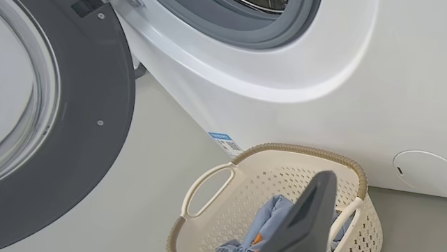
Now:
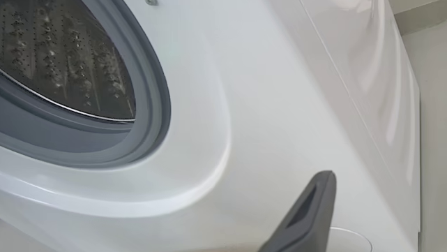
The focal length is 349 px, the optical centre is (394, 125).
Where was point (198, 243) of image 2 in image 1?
[307, 138]
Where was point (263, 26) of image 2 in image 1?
out of view
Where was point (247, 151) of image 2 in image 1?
[378, 57]
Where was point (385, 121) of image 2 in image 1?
out of view
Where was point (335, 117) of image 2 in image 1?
out of view
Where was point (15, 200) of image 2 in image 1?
[168, 63]
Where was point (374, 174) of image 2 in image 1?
out of view
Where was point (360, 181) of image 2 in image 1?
out of view
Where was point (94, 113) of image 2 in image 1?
out of view
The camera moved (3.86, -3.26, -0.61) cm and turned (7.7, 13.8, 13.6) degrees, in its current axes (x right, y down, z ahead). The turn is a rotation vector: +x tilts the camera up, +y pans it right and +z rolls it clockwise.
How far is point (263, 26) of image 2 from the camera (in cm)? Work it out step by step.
Match in image 1: out of view, so can't triangulate
Estimated depth ≈ 26.3 cm
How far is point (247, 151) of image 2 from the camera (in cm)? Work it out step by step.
Match in image 1: (378, 57)
Lens distortion: small
Without the rotation = (378, 57) rotated by (-7.7, -13.8, -13.6) degrees = (282, 119)
Parallax in x = 282 - 247 = 35 px
Pixels from centre = 282 - 394 = -112 px
Depth = (focal length · move right - pixels from centre · move ahead) / parallax = (349 · 3.86 - (-112) · (-0.61)) / 35 = (1347.14 - 68.32) / 35 = 1278.82 / 35 = 36.5 cm
